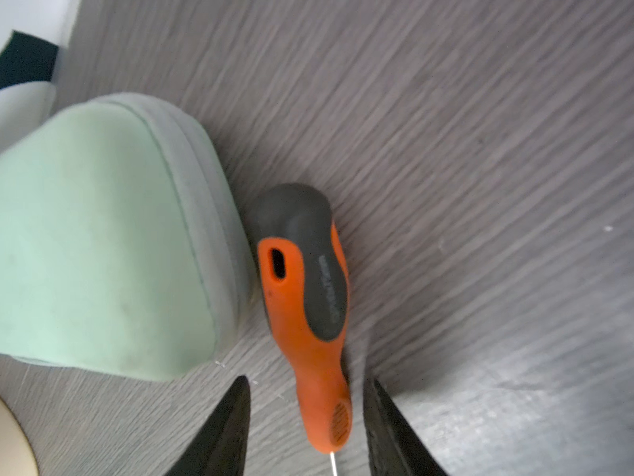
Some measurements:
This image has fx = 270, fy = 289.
### What depth does the camera see the surface at 497,93 at? I need it in millimetres.
67 millimeters

### Could you work out the distance between the surface at 416,283 and the surface at 497,93? I need it in millimetres.
53 millimeters

### How do the surface at 329,148 and the surface at 9,76 compare, which is closer to the camera?
the surface at 329,148

### closest to cam between the surface at 84,34 and the surface at 416,283?
the surface at 416,283

### What's the spatial distance between the surface at 84,34 and the surface at 9,76? I need it in millimetres.
39 millimeters

### Tell me the distance from the camera to the surface at 375,192. I need it in millimetres.
83 millimeters

### How far is the surface at 329,148 away from the surface at 625,408? I need it in millimetres.
106 millimeters

